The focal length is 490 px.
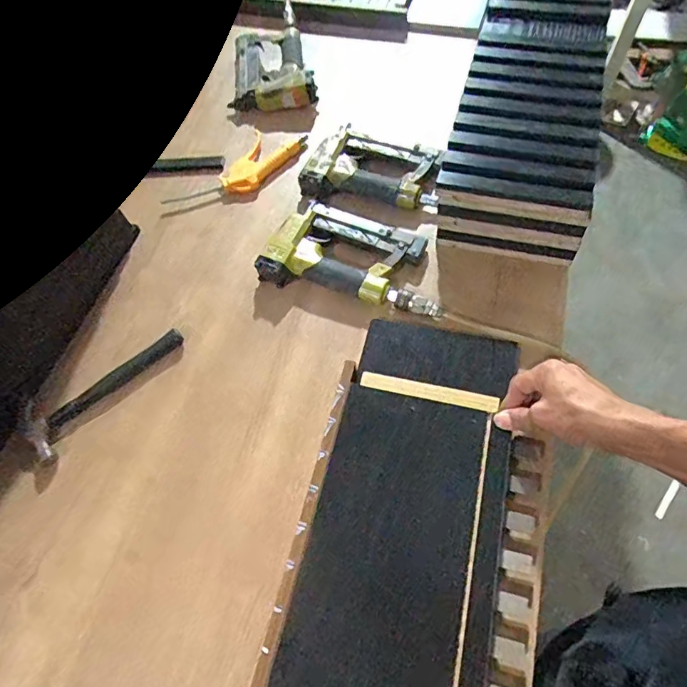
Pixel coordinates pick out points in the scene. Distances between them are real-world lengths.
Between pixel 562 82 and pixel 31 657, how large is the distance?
90.5 centimetres

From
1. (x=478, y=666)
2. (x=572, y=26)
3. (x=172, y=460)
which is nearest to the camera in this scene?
(x=478, y=666)

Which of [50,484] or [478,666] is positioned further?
[50,484]

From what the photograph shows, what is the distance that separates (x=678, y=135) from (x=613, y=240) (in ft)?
2.670

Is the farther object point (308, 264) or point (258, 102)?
point (258, 102)

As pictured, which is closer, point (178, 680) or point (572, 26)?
point (178, 680)

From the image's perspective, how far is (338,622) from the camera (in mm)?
443

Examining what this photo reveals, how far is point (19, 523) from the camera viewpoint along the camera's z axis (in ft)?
1.760

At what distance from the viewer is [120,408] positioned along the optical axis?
1.953 feet

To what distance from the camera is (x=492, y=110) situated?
645mm

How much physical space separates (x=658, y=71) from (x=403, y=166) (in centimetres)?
183.0

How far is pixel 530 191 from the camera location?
22.48 inches

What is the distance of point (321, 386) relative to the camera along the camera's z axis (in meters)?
0.585

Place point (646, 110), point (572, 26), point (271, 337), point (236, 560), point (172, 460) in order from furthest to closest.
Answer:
point (646, 110)
point (572, 26)
point (271, 337)
point (172, 460)
point (236, 560)

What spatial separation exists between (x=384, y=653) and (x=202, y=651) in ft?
0.572

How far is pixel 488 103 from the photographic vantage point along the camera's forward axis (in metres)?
0.655

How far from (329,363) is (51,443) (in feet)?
1.096

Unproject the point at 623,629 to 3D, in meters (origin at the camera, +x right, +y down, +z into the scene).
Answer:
(0.205, 0.209, 0.360)

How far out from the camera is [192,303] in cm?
65.6

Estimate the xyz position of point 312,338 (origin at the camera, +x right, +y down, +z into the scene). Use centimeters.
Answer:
(-3.9, -0.7, 62.4)

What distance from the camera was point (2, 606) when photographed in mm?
502

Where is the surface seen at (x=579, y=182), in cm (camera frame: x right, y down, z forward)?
(27.5, -18.7, 57.3)

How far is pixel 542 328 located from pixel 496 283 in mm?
88
